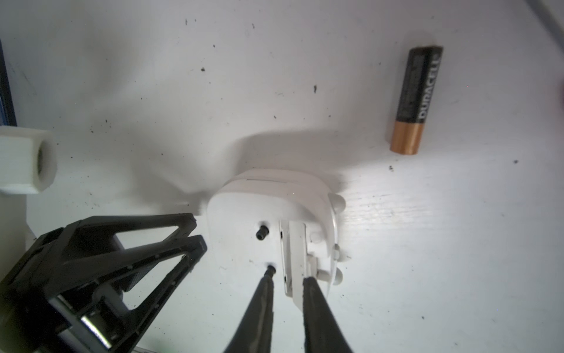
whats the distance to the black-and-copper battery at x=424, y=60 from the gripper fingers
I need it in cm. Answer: 11.9
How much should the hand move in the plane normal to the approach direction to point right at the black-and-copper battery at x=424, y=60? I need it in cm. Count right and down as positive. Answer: (6.4, -9.1)
